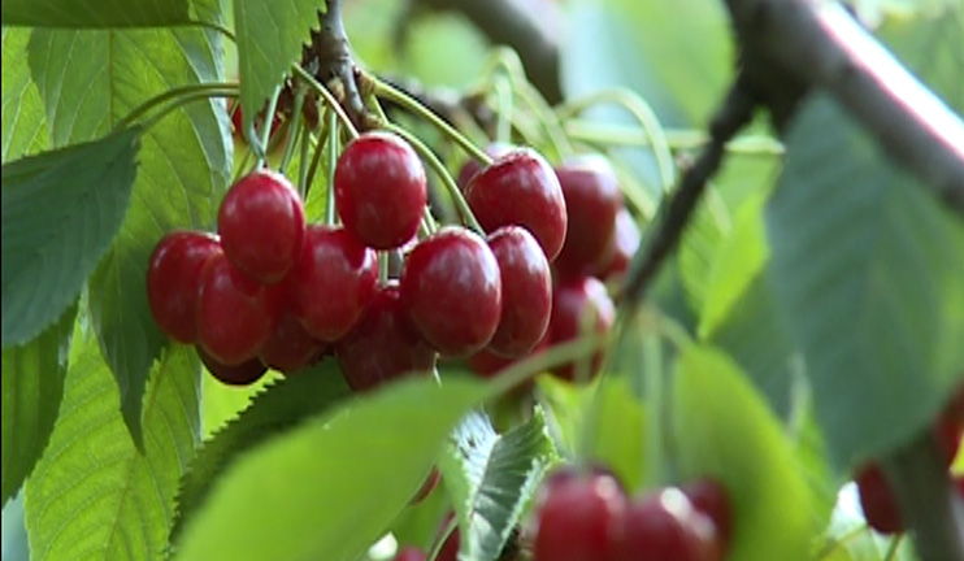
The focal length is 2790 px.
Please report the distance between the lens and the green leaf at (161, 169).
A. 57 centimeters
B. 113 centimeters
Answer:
A
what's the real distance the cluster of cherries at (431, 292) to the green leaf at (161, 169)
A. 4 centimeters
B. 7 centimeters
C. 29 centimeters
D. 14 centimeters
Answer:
B
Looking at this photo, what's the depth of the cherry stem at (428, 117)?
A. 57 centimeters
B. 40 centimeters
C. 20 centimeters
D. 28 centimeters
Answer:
A
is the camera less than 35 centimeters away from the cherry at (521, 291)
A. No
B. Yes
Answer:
A
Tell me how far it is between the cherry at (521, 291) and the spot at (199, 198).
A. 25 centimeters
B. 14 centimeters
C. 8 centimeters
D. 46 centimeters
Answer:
C
